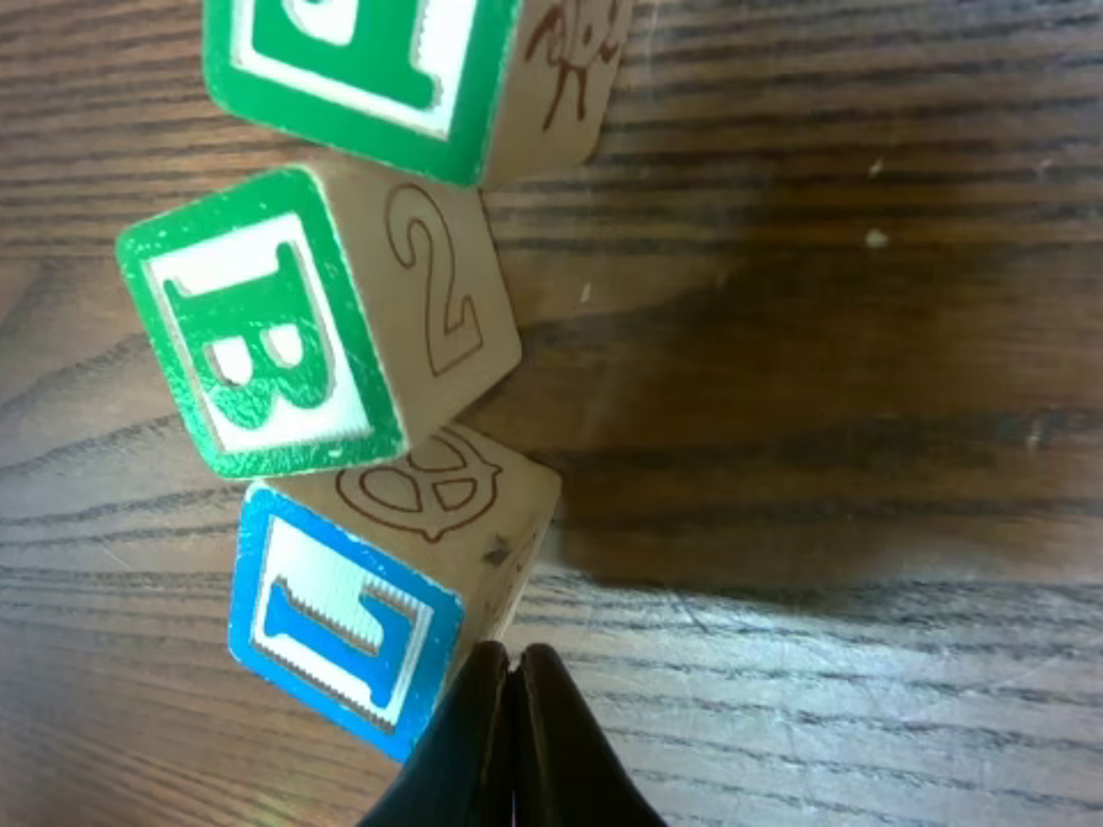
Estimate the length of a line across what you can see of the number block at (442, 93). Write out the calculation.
True span ~ 4.0 cm
Edge pixels: (210, 93), (610, 93)
Span in pixels = 610 - 210 = 400 px
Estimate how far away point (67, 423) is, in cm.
14.5
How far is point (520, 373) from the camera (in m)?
0.10
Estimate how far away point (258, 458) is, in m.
0.08
